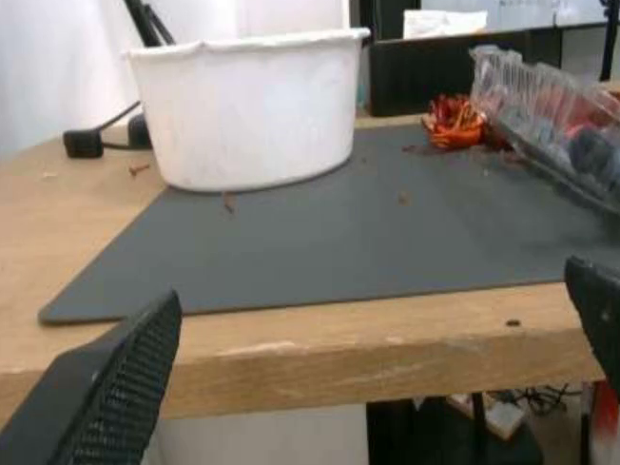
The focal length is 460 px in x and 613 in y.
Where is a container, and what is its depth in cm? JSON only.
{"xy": [254, 112], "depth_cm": 36.1}
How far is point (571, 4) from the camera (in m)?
2.450
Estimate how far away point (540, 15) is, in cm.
246.1
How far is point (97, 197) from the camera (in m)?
0.424
